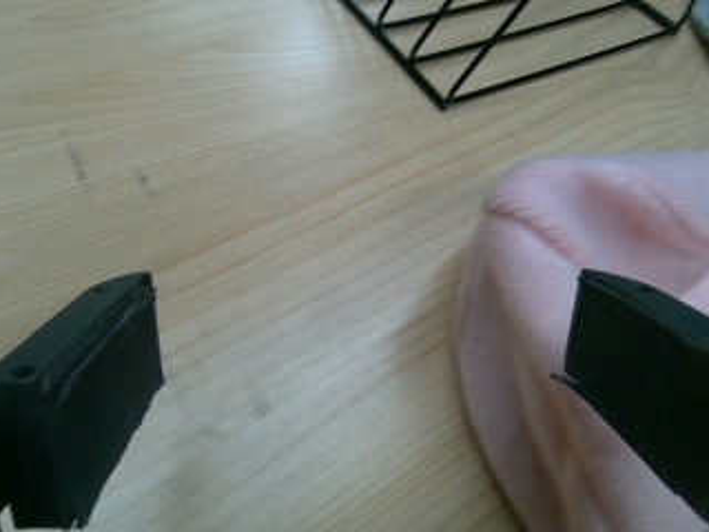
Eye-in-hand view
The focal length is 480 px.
which one is more distant the point at (461,72) or the point at (63,256)
Answer in a sentence. -> That would be the point at (461,72).
which one is more distant the point at (255,182) or the point at (393,100)
Answer in a sentence. -> That would be the point at (393,100).
which one is more distant the point at (78,167) or the point at (242,118)
Answer in a sentence. -> That would be the point at (242,118).
Estimate, in the real 3D scene, the distance from the point at (461,72) to the point at (242,118). Roughly is fine. Answer in a sentence. -> The distance is about 121 millimeters.
The point at (648,300) is how far from the camera? Roughly is fine. Tell me briefly. -> Somewhere near 86 millimeters.
